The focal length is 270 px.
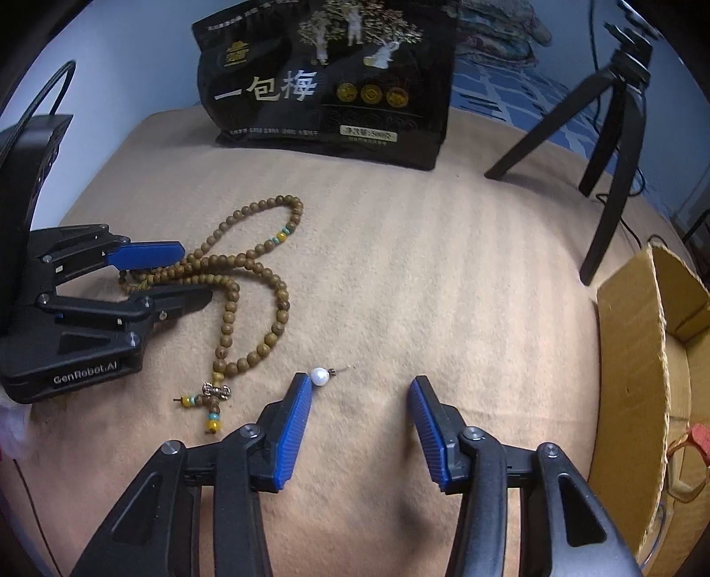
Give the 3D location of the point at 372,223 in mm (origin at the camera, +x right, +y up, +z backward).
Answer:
(10, 54, -167)

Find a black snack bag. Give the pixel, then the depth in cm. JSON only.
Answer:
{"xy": [329, 80], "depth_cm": 15.9}

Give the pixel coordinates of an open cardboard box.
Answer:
(639, 355)

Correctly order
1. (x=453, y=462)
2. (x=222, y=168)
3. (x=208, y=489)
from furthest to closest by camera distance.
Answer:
(x=222, y=168)
(x=208, y=489)
(x=453, y=462)

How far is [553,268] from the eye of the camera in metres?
0.15

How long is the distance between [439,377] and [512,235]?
0.12 m

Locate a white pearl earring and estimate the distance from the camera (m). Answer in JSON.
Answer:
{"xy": [321, 376], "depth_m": 0.121}

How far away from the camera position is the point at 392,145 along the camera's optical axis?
7.31 inches

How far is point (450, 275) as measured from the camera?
0.15 m

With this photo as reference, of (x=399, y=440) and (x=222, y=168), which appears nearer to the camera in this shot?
(x=399, y=440)

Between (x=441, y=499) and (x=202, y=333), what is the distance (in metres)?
0.15

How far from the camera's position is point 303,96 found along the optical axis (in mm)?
175

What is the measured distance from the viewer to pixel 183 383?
12.3 centimetres

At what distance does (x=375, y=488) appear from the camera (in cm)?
10.1

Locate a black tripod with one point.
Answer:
(613, 116)

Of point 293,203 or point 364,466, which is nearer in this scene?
point 364,466

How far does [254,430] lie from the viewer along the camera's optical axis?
0.241 feet

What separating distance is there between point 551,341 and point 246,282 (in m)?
0.18

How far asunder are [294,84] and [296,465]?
26.8cm

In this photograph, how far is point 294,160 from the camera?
0.671ft

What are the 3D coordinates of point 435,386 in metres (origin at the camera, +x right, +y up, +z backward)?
(0.037, -0.037, -0.121)
